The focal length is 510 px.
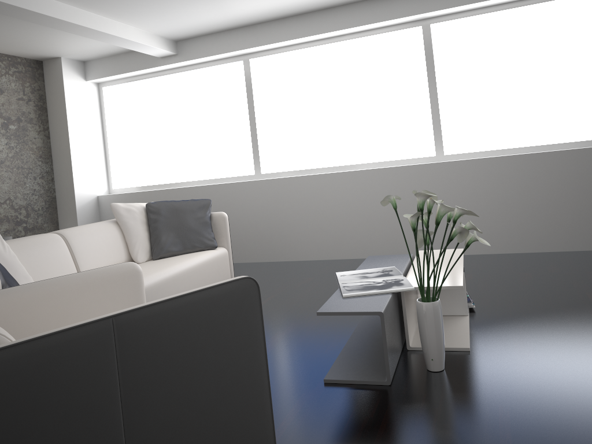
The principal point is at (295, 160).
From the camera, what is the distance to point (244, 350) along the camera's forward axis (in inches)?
58.0

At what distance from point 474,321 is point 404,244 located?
2.01 meters

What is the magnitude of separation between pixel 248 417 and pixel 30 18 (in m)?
3.73

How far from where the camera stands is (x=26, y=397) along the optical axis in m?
1.07

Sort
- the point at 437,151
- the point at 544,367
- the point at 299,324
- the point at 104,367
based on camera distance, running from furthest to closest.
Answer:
the point at 437,151 > the point at 299,324 > the point at 544,367 > the point at 104,367

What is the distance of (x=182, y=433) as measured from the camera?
1311 millimetres

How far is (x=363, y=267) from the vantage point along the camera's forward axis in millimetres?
3082

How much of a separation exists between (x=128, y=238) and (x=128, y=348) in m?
2.77

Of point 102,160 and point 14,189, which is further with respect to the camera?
point 102,160

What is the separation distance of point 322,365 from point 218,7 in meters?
3.39

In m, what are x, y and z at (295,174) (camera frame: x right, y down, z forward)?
(-0.01, 0.15, 5.46)

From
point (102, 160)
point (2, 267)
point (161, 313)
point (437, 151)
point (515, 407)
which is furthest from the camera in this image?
point (102, 160)

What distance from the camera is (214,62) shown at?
18.9 ft

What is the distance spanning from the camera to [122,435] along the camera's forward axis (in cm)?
121

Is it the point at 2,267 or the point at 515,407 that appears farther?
the point at 2,267

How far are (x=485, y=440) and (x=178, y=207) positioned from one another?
297 cm

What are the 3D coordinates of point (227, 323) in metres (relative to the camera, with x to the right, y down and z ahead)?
(-0.19, 0.46, 1.44)

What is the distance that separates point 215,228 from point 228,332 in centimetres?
281

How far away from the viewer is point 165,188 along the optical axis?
6042mm

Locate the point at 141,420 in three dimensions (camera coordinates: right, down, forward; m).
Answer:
(-0.38, 0.63, 1.24)

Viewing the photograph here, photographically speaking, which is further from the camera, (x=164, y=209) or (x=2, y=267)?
(x=164, y=209)

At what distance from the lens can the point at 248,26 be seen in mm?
5384

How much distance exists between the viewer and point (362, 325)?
9.65ft
